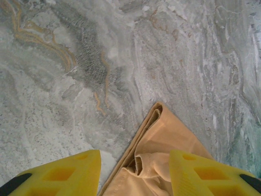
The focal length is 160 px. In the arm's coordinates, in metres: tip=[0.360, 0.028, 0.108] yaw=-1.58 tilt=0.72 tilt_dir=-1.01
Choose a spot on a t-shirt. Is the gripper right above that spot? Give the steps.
T-shirt: pixel (163, 139)
Where the gripper would land: (82, 125)
Gap right in the picture ~ 0.113 m
Gap up in the picture ~ -0.035 m
Picture right, in the arm's axes = (cos(yaw), sin(yaw)) = (cos(-1.58), sin(-1.58)) = (-0.009, -1.000)
Picture up, in the arm's axes = (-sin(yaw), cos(yaw)) = (1.000, -0.009)
Move = gap right * picture right + gap up * picture up = 0.113 * (-0.009, -1.000) + (-0.035) * (1.000, -0.009) = (-0.036, -0.113) m
Goal = tip + move = (0.360, 0.028) + (-0.036, -0.113) = (0.324, -0.085) m
Length of the move = sqrt((-0.036)**2 + (-0.113)**2) = 0.119 m
Lined up (within 0.02 m)? 0.119 >= 0.02, so no
